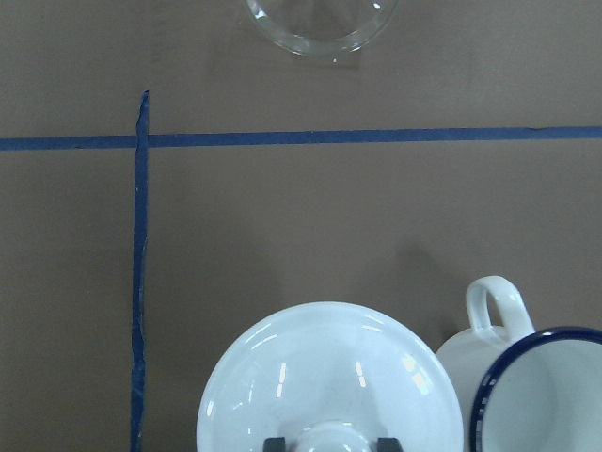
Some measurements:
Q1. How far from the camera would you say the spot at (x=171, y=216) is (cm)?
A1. 32.0 centimeters.

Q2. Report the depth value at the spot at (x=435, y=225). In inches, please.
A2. 12.7 inches.

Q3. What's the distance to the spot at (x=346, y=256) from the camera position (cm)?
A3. 31.8 centimeters.

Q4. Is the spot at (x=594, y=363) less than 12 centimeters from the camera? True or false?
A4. False.

